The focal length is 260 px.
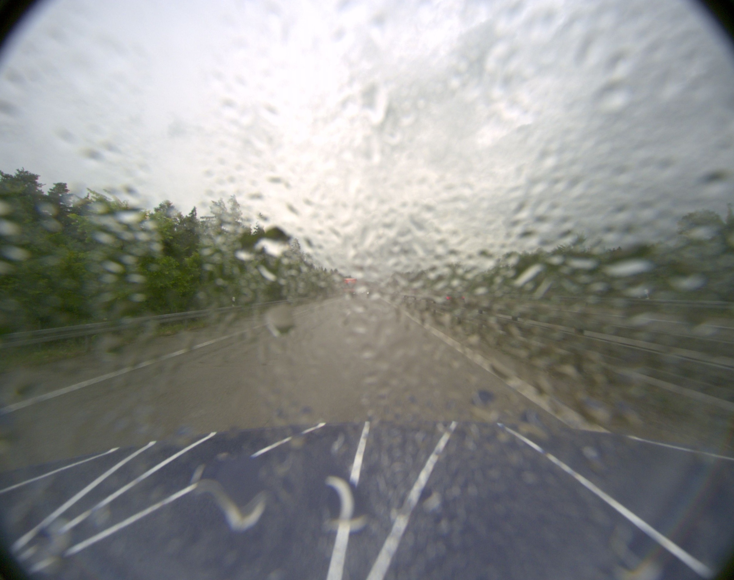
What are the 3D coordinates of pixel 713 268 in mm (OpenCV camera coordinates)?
(18307, -1294, 13682)

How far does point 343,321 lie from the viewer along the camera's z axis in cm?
1362

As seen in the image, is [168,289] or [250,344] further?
[168,289]

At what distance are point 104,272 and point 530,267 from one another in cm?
3710

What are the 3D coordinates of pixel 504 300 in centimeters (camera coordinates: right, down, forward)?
(1597, 89, 3019)

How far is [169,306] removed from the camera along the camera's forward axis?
14.2m

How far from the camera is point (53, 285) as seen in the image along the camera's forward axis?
8.89 metres

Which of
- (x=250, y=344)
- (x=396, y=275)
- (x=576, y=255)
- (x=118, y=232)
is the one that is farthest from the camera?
(x=576, y=255)

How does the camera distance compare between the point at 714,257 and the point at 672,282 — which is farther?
the point at 672,282

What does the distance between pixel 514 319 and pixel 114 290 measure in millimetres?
15385

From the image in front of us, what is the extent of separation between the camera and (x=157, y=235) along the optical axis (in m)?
13.6

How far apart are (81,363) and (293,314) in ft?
38.0

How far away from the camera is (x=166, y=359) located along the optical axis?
6.77m

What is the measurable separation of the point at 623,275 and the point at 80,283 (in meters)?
31.7

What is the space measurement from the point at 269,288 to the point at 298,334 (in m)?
18.7

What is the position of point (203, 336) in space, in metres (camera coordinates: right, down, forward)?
(-6.48, 1.70, 10.14)

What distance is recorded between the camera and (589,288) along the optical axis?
22.8 m

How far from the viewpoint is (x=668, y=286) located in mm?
15716

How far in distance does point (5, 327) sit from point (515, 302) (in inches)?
1316

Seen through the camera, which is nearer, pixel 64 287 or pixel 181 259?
pixel 64 287

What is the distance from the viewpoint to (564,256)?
24.6 m

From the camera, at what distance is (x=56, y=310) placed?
957 cm

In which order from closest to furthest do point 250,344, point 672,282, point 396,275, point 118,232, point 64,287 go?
point 396,275
point 250,344
point 64,287
point 118,232
point 672,282
